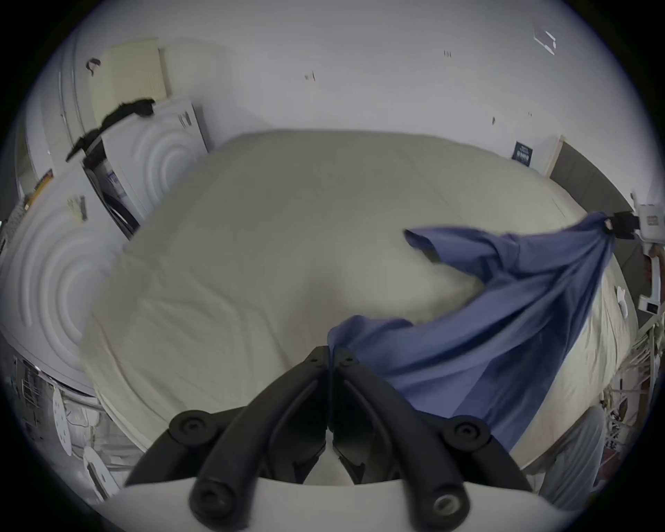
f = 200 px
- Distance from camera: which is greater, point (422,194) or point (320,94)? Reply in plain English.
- The farther one is point (320,94).
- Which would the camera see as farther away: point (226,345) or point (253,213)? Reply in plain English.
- Looks like point (253,213).
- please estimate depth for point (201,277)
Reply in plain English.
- Maybe 11.2 inches.
